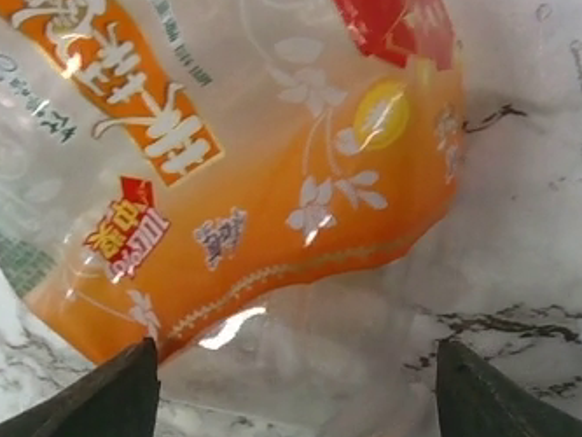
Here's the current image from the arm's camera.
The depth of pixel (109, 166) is 5.2in.
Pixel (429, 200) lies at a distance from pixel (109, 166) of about 2.4in.
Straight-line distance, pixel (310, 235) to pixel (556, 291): 2.5in.
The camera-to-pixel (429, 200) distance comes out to 4.9in.
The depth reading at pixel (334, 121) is 4.6in.
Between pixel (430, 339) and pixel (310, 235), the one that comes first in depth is pixel (310, 235).
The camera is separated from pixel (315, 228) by 4.9in.
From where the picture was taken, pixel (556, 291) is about 5.9in away.
